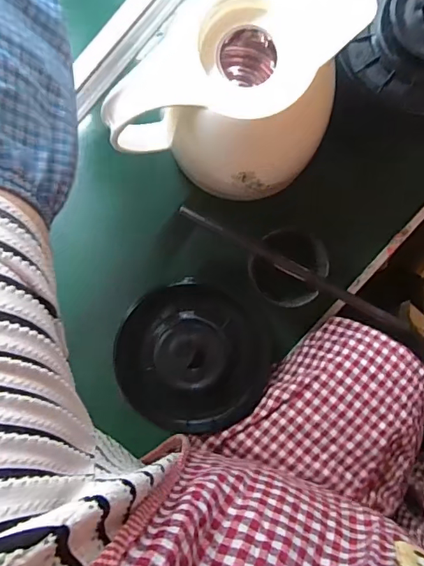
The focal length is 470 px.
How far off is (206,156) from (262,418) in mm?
239

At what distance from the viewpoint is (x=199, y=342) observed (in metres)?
0.436

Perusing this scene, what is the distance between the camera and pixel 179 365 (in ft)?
1.438

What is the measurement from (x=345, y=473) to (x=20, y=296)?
0.330m

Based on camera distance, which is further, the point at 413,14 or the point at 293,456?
the point at 293,456

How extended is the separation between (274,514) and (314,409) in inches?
6.58

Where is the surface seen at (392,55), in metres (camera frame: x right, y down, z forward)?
(0.134, -0.169, 0.346)

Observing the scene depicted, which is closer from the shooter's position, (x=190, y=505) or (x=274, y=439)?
(x=190, y=505)

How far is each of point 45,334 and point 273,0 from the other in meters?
0.244

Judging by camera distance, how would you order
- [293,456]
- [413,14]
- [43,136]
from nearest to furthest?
[43,136], [413,14], [293,456]

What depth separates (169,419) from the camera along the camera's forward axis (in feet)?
1.464

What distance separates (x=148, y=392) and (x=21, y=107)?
279 mm

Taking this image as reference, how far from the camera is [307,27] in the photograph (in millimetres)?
294

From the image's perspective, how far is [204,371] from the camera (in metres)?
0.438

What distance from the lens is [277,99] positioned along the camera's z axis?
297 mm

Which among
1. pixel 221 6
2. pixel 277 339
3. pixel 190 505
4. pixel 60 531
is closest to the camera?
pixel 60 531

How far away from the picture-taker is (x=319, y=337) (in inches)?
18.39

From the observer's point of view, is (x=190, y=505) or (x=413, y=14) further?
(x=413, y=14)

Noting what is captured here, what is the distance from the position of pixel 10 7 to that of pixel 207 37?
0.376ft

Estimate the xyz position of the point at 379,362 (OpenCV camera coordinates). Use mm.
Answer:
(155, 73, 429)

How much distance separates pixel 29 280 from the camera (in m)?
0.222

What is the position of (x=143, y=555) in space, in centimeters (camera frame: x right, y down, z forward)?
(-2.7, 10.7, 18.7)

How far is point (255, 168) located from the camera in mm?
361
